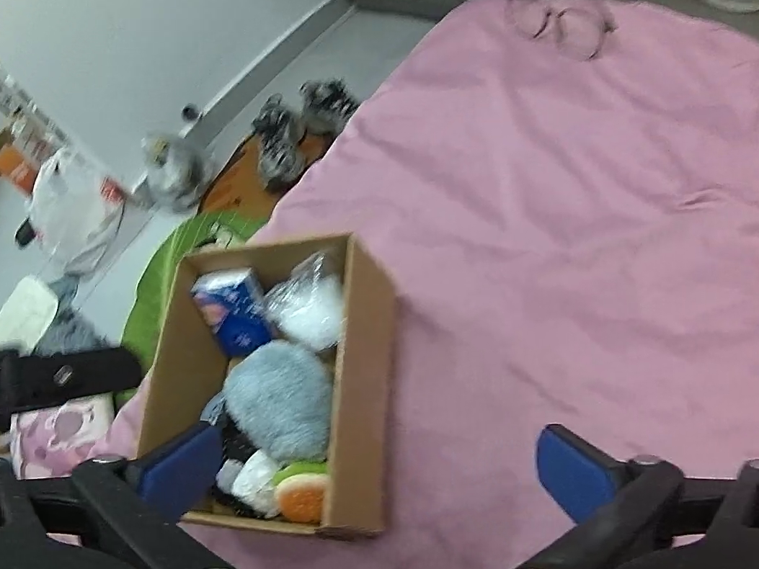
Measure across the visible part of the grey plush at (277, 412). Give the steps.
Actual size ≈ 8.2 cm
Edge pixels: (277, 341), (277, 461)
Size in the image = 461 - 341 = 120 px
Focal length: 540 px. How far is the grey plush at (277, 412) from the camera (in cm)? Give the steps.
Distance = focal length × actual size / size in the image = 540 × 8.2 / 120 = 36.9 cm
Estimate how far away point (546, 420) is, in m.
0.34
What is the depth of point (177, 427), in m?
0.38
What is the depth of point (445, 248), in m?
0.44
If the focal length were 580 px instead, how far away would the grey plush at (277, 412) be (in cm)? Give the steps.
Distance = focal length × actual size / size in the image = 580 × 8.2 / 120 = 39.6 cm
